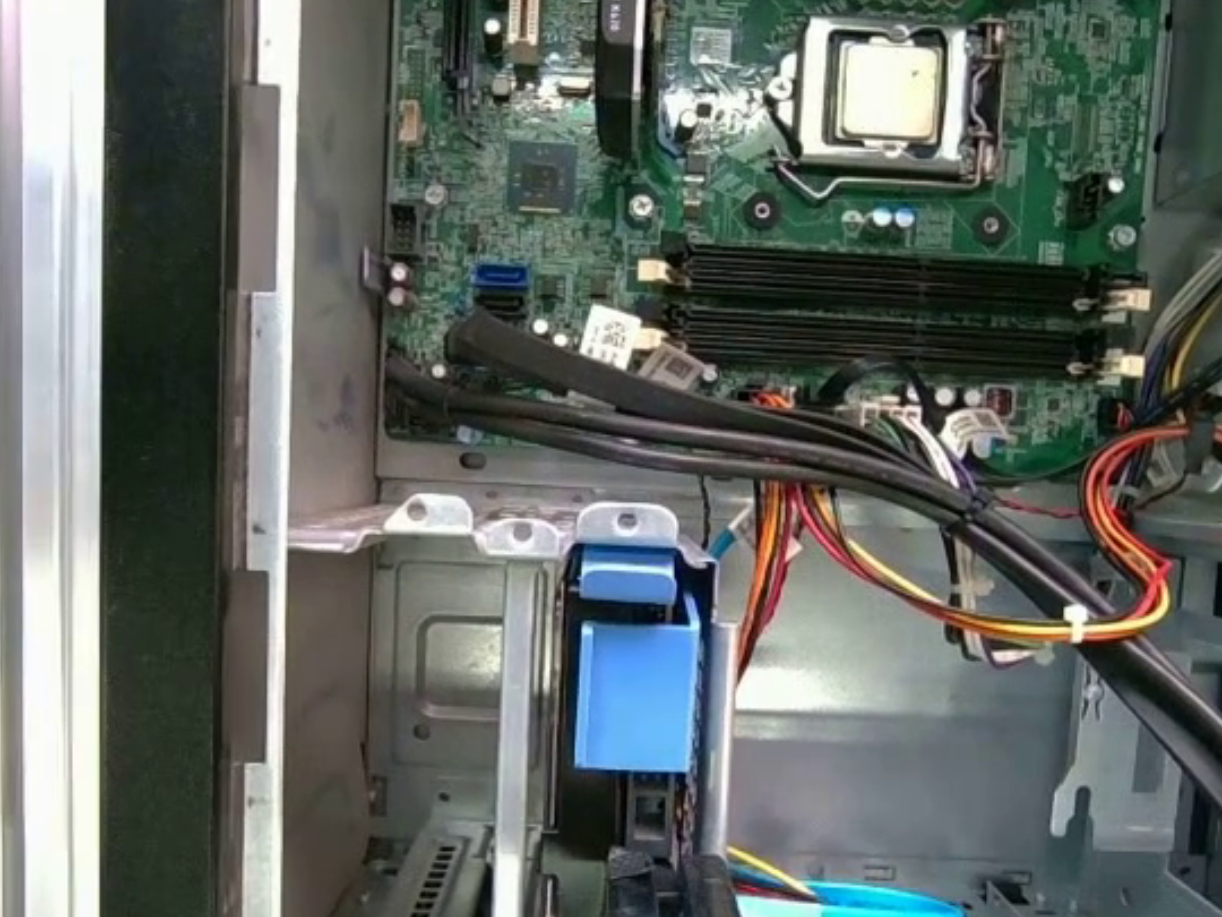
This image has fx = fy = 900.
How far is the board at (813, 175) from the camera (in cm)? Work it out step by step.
Real size ≈ 24.2 cm
Endpoints: (394, 175), (1141, 175)
Size in the image = 1141 - 394 = 747 px
Depth = focal length × real size / size in the image = 900 × 24.2 / 747 = 29.2 cm
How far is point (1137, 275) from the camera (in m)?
0.274
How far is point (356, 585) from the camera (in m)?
0.288
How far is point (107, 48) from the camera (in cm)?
13.0
